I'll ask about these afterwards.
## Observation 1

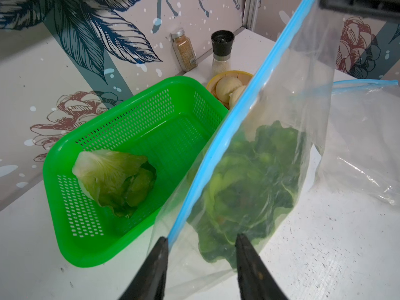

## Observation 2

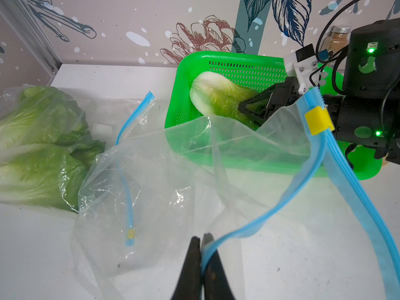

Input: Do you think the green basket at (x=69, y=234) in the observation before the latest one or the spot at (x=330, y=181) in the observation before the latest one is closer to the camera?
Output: the green basket at (x=69, y=234) in the observation before the latest one
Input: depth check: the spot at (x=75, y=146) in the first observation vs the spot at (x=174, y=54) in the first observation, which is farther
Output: the spot at (x=174, y=54) in the first observation
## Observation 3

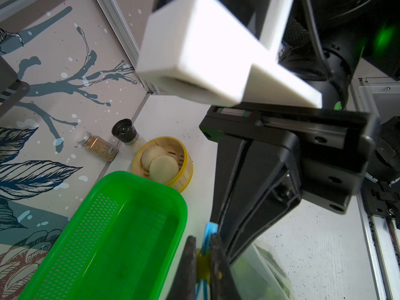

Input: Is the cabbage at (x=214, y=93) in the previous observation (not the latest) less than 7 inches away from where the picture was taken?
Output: no
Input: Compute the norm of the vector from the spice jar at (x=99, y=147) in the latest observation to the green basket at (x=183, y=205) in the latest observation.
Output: 14.9 inches
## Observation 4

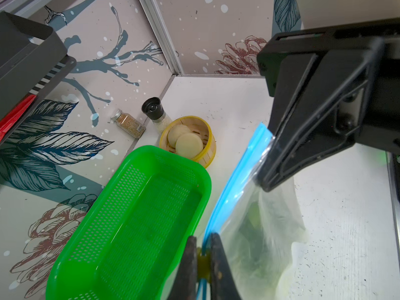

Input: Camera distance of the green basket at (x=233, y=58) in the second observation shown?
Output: 15.3 inches
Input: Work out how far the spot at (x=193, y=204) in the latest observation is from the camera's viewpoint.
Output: 18.0 inches
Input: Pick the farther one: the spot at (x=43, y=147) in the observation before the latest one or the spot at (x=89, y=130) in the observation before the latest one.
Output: the spot at (x=89, y=130) in the observation before the latest one
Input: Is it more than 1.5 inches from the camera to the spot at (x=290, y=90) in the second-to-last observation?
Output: yes
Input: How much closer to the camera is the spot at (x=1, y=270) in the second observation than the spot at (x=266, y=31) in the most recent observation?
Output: 11.5 inches
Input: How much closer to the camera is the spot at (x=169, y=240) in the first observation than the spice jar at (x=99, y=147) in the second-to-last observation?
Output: 17.5 inches
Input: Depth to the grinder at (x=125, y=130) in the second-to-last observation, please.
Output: 18.8 inches
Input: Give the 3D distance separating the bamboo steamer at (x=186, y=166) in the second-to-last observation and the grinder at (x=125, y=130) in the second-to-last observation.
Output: 7.8 inches
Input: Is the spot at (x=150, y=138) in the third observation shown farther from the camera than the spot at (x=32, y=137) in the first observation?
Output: yes
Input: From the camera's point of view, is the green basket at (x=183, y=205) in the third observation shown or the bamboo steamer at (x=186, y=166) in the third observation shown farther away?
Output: the bamboo steamer
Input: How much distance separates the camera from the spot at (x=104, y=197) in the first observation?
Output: 11.4 inches
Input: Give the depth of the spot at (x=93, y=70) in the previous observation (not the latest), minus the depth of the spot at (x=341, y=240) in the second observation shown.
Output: 10.5 inches
